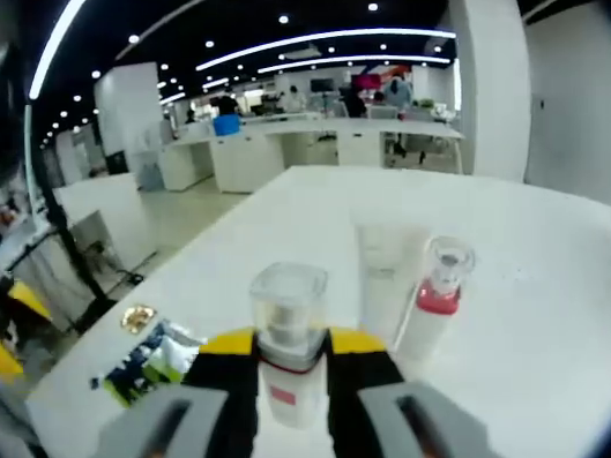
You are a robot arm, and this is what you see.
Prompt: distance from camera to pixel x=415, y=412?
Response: 5.2 cm

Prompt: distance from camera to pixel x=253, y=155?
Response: 257.1 cm

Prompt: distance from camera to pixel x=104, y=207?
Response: 132.4 cm

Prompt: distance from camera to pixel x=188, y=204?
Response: 277.3 cm

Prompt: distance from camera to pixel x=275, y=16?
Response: 287.6 cm

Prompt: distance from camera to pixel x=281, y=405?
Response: 11.0 cm

